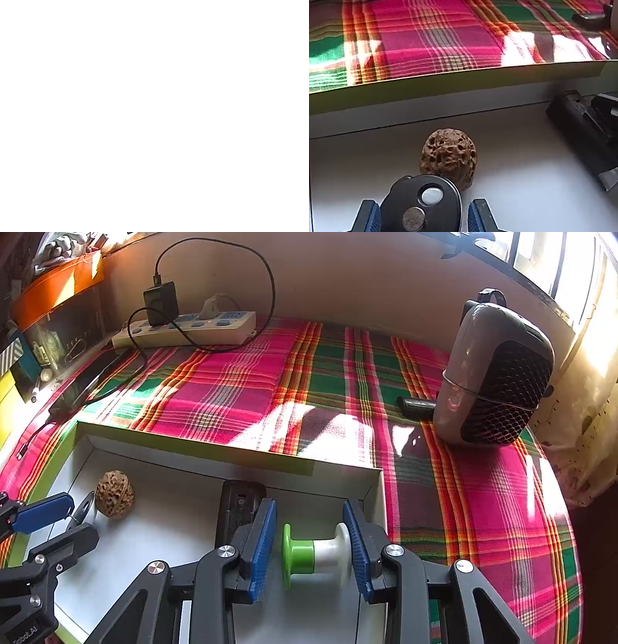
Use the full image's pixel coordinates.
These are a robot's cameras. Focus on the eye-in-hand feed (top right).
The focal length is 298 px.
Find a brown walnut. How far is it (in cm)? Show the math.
Pixel: (449, 152)
Edges: (424, 143), (475, 168)
Apparent span = sqrt((475 - 424)^2 + (168 - 143)^2) = 57 px
True span ≈ 2.7 cm
Depth = focal length * true span / apparent span = 298 * 2.7 / 57 = 14.1 cm
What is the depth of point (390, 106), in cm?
16.2
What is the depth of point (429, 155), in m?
0.136
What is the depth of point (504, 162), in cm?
16.2
